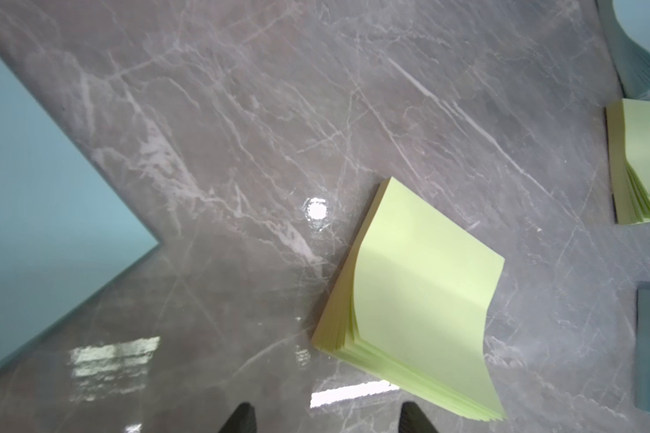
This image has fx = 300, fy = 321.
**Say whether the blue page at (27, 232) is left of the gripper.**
yes

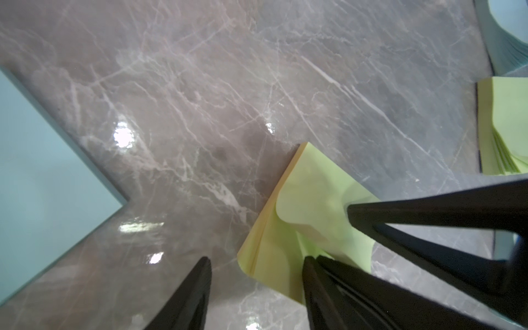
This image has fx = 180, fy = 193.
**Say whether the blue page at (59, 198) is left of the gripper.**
yes

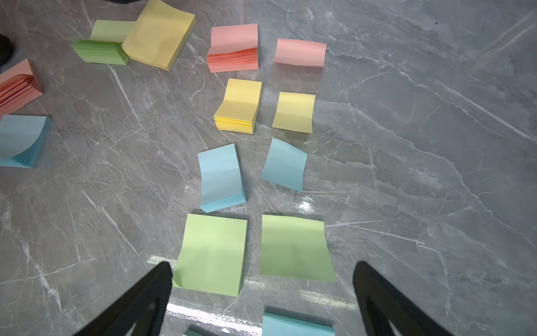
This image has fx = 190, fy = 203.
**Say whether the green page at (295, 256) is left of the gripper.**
no

